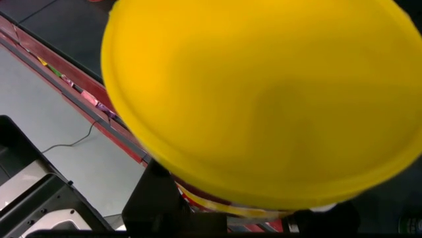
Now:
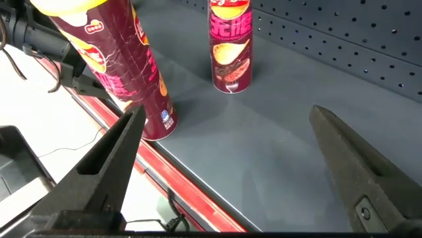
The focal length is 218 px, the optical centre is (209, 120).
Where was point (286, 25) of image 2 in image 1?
out of view
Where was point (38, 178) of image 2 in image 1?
[35, 162]
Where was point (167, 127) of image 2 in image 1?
hidden
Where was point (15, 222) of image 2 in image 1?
[17, 203]
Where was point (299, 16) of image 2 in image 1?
out of view
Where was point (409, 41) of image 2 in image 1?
out of view
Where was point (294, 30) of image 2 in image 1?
out of view
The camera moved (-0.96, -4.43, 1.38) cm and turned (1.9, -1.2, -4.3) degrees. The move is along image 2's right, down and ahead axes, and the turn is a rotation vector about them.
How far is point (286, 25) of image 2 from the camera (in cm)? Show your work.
In image 1: out of view, so can't triangulate
Depth ≈ 37.7 cm
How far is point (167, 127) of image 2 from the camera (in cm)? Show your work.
In image 1: hidden, so can't triangulate
Depth ≈ 29.8 cm
